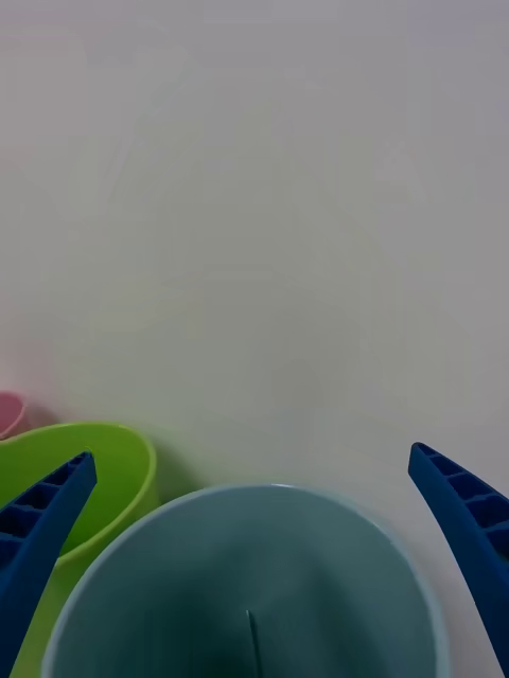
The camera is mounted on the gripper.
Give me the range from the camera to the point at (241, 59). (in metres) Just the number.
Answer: 0.22
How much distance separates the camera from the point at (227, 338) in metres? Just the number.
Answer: 0.28
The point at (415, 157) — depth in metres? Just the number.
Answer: 0.19
